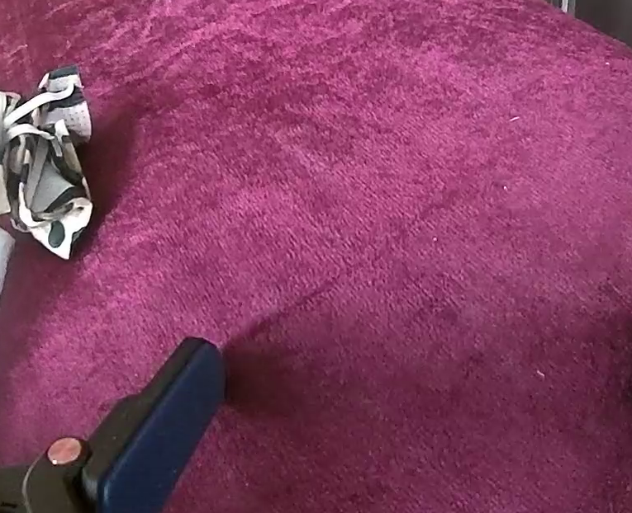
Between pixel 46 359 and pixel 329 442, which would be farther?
pixel 46 359

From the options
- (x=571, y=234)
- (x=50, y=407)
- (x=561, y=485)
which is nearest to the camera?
(x=561, y=485)

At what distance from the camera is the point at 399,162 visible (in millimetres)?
134

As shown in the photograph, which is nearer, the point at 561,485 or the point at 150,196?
the point at 561,485

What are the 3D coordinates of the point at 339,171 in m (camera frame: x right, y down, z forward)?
(0.006, -0.023, 0.139)

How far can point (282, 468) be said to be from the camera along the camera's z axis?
4.25 inches

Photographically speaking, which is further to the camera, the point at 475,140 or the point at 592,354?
the point at 475,140

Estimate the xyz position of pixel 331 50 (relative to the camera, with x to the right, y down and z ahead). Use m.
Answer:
(0.003, -0.070, 0.164)

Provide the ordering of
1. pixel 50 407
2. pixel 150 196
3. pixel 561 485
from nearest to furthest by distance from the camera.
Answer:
1. pixel 561 485
2. pixel 50 407
3. pixel 150 196

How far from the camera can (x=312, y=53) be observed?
0.547ft

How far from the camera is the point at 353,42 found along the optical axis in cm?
16.2

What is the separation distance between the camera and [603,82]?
12.3 centimetres

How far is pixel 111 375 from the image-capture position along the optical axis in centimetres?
13.2

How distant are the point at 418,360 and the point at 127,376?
7.8cm

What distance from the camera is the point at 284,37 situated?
0.175 meters

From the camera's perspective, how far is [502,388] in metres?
0.101

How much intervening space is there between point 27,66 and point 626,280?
0.969 ft

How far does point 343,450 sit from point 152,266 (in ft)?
0.247

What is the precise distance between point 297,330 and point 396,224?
1.42 inches

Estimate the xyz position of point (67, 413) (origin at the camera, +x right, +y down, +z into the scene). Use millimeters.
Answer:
(-74, 46, 131)

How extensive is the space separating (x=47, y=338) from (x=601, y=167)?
0.170 metres

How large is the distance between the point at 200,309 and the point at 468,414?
72 mm

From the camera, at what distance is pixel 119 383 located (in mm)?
130
